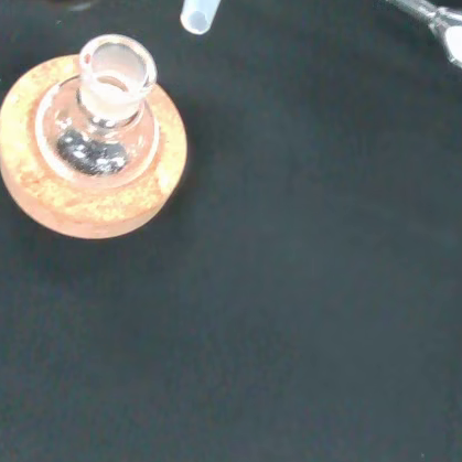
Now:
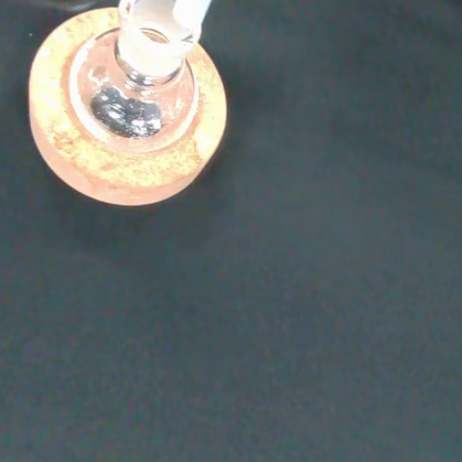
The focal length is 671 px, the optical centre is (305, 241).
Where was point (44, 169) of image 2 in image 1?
[12, 206]
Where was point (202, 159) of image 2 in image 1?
[163, 194]
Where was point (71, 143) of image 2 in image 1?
[37, 182]
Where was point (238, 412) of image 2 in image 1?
[201, 434]
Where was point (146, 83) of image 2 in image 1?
[107, 125]
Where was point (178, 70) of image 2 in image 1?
[137, 113]
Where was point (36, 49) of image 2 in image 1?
[5, 95]
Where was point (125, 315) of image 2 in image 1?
[91, 343]
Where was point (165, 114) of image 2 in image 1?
[129, 152]
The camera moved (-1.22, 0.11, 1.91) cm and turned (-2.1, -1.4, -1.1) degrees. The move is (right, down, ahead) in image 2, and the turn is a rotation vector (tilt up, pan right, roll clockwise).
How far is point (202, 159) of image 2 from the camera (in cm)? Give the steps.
Match in image 1: (163, 194)
Lens distortion: small
With the camera's turn undone = (163, 194) rotated by (2.1, 1.4, 1.1) degrees = (181, 167)
Shift in x = 181 - 202 = -21 px
Pixels from centre = 181 - 305 = -124 px
Depth = (focal length * move right - pixels from centre * move ahead) / shift = (671 * (-1.22) - (-124) * 1.91) / (-21) = (-818.62 - (-236.84)) / (-21) = -581.78 / (-21) = 27.7 cm
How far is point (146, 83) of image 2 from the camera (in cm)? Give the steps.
Match in image 1: (107, 125)
Lens distortion: small
With the camera's turn undone = (107, 125) rotated by (2.1, 1.4, 1.1) degrees = (126, 97)
Shift in x = 126 - 146 = -20 px
Pixels from centre = 126 - 305 = -179 px
Depth = (focal length * move right - pixels from centre * move ahead) / shift = (671 * (-1.22) - (-179) * 1.91) / (-20) = (-818.62 - (-341.89)) / (-20) = -476.73 / (-20) = 23.8 cm
